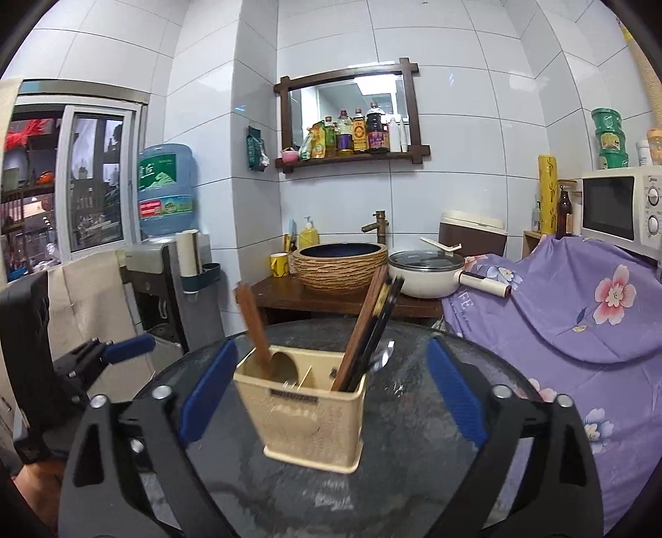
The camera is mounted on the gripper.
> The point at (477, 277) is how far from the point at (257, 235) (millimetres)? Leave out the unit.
940
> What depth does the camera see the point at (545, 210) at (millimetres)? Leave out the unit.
801
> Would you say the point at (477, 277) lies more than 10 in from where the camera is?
Yep.
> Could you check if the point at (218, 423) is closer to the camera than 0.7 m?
Yep.
